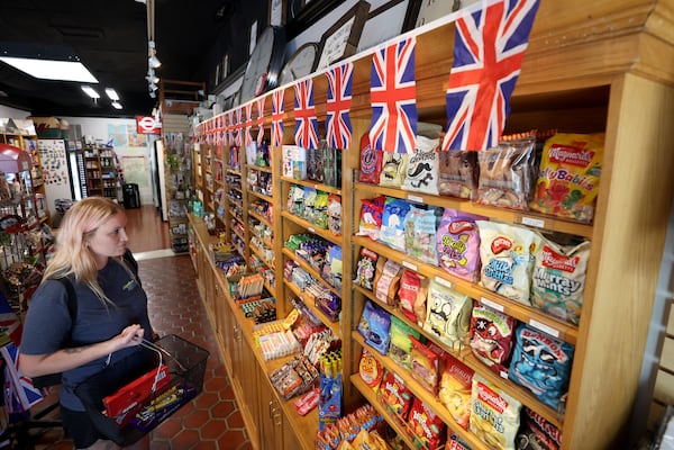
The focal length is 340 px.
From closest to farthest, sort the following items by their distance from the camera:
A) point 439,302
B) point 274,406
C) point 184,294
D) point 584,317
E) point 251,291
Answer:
point 584,317 → point 439,302 → point 274,406 → point 251,291 → point 184,294

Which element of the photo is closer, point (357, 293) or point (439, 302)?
point (439, 302)

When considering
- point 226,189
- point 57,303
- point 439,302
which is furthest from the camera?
point 226,189

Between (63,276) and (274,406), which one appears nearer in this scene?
(63,276)

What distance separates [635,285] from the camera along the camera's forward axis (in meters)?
0.89

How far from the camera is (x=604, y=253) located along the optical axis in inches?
29.5

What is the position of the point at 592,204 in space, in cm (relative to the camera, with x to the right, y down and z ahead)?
(61, -5, 82)

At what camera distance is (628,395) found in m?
1.04

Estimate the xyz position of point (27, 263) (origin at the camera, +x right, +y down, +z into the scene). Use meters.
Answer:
(-3.26, 0.41, 3.61)

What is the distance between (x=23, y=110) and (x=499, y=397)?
14.9 m

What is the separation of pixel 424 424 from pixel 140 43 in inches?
306

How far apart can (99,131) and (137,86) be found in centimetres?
568

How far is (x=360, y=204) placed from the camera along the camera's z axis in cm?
169

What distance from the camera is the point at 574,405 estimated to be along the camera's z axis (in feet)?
2.74

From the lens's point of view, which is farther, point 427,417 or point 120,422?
point 120,422

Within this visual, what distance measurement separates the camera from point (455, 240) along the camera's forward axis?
3.87ft

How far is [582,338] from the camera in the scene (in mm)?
795

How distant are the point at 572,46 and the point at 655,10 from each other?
128 mm

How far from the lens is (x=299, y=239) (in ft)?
8.38

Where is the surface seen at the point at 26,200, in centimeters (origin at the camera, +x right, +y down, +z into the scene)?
(-397, -31, 438)

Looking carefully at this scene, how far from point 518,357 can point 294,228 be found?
1916 millimetres

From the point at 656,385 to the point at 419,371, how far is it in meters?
0.74

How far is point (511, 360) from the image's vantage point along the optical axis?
3.39 feet
